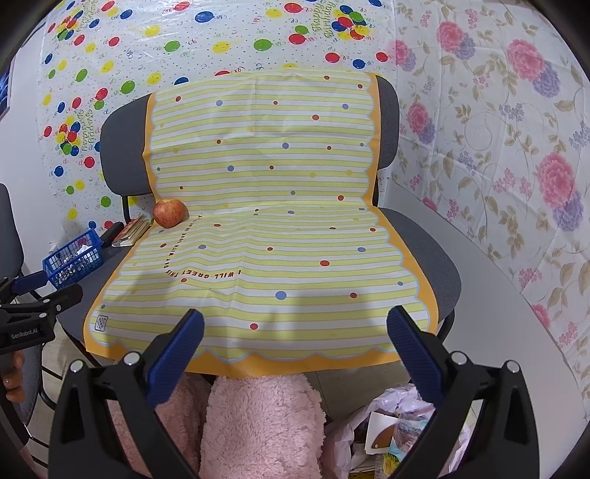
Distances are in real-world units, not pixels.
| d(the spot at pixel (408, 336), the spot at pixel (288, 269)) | 0.28 metres |
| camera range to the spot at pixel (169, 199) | 0.50 metres |
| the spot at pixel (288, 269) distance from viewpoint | 0.35 metres |
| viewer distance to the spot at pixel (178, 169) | 0.48 metres |
